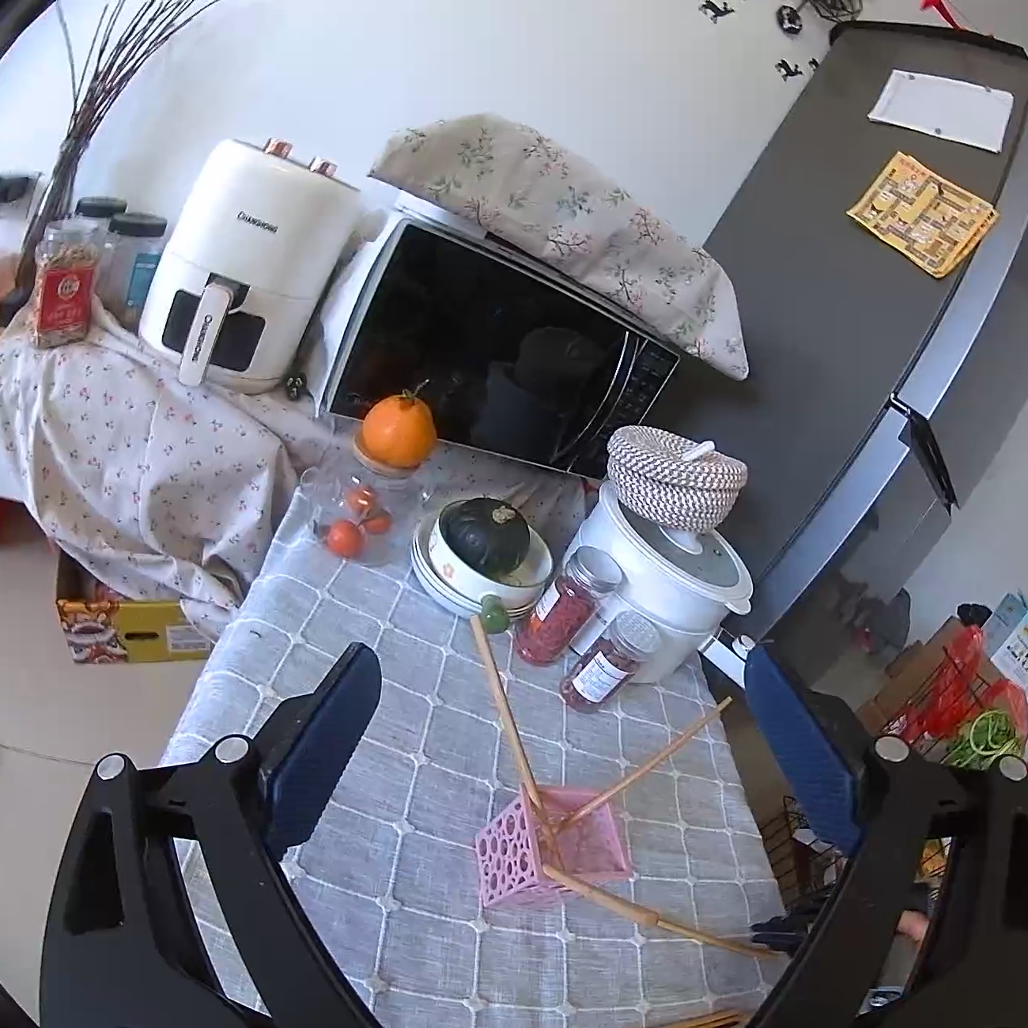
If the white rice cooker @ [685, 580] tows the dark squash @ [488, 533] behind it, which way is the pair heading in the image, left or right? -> right
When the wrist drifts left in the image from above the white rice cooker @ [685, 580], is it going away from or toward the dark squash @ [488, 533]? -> toward
